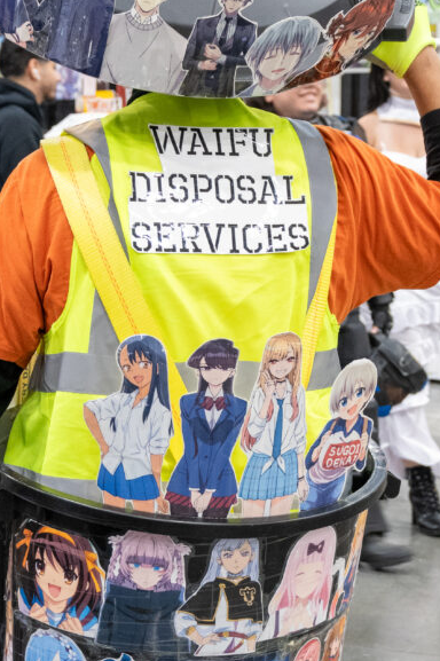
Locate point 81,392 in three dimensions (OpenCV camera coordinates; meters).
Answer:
(-0.14, 0.06, 1.38)

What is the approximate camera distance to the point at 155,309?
1354 mm

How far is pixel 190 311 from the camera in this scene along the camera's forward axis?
135 centimetres

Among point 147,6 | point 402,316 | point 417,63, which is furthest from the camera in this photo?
point 402,316

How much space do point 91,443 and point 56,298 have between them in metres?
0.15

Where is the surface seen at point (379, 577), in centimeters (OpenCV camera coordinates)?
(47, 72, 388)

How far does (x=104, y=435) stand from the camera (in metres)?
1.38

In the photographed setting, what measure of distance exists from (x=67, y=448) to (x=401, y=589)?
100.0 inches

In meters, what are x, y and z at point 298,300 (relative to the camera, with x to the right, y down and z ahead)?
(0.08, -0.03, 1.42)

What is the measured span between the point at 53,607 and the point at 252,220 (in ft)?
1.53

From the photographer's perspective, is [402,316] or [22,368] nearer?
[22,368]

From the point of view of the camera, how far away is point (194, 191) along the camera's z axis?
54.7 inches

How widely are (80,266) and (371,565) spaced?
109 inches

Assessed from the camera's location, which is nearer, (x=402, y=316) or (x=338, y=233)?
(x=338, y=233)

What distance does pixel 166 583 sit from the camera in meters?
1.39

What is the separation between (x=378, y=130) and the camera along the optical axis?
13.4 feet

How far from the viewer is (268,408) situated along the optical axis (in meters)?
1.39

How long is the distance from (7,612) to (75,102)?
7.61 m

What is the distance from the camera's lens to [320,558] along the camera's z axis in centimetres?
147

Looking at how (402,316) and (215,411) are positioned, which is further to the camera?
(402,316)

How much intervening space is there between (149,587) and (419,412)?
2.96m

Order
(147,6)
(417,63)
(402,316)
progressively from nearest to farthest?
(147,6), (417,63), (402,316)

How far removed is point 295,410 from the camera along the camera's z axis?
1.41m
